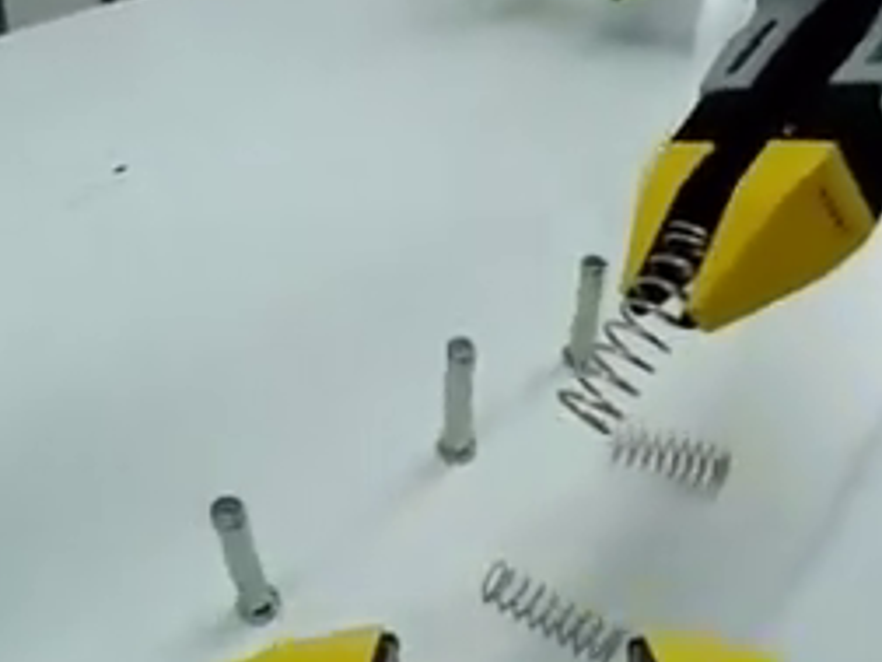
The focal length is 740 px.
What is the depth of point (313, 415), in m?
0.320
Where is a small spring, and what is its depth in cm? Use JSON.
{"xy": [673, 457], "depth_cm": 31.9}
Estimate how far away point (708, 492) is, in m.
0.304
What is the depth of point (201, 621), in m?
0.229
